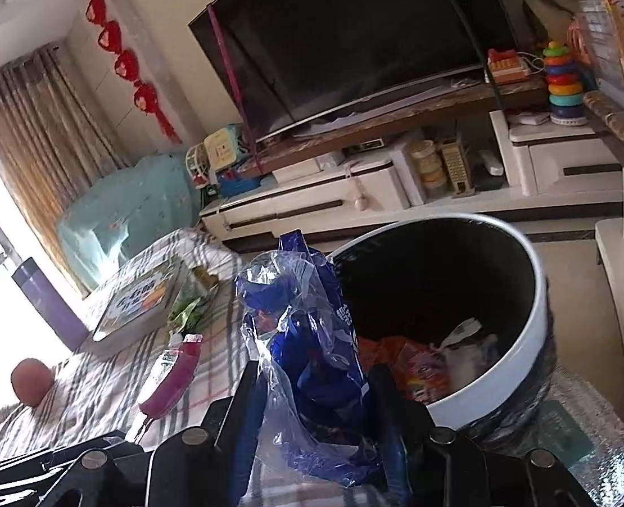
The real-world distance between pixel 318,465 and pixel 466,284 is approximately 241mm.
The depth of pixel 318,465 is 94mm.
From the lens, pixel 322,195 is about 1312mm away.
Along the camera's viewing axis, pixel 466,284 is 288mm out.
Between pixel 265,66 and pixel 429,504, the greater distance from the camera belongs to pixel 265,66.
